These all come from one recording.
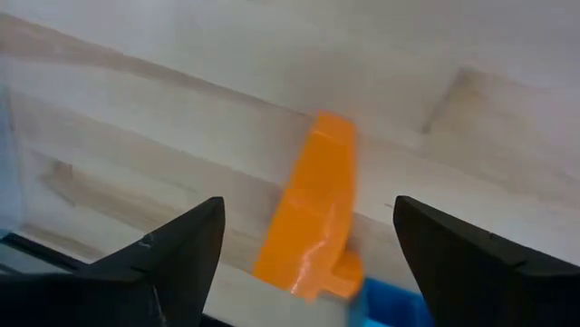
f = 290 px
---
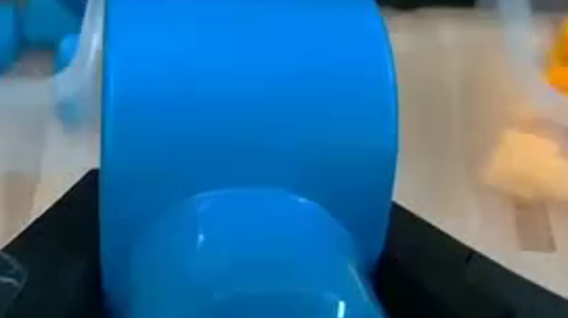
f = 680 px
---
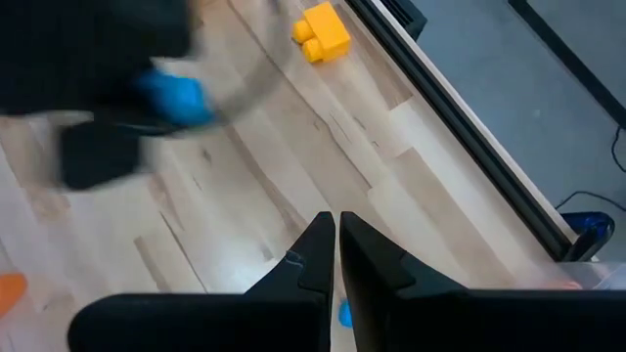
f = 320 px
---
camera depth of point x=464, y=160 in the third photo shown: 400 mm
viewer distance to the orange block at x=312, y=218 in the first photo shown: 146 mm
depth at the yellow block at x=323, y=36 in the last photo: 403 mm
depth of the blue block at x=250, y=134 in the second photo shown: 75 mm
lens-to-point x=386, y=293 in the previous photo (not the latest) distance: 81 mm
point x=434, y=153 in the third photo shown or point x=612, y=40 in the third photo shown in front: point x=434, y=153 in the third photo shown
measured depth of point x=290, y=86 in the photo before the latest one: 77 mm
